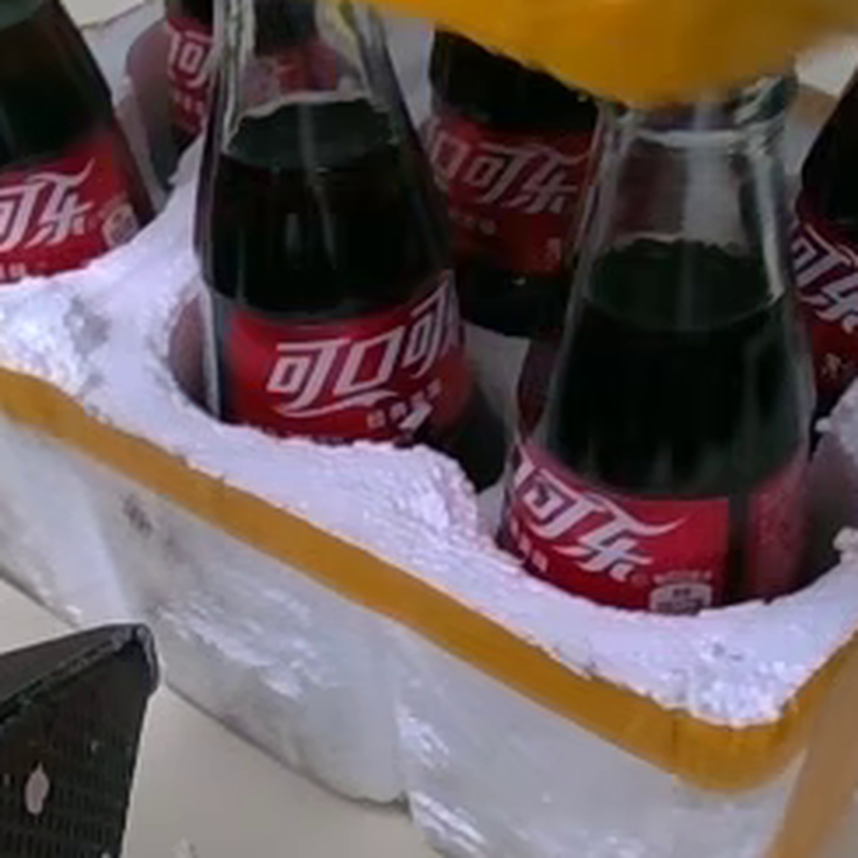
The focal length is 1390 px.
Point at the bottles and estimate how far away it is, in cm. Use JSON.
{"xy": [327, 292], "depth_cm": 23.2}
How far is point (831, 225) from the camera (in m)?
0.248
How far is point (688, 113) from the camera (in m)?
0.179
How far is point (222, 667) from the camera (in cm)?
29.9
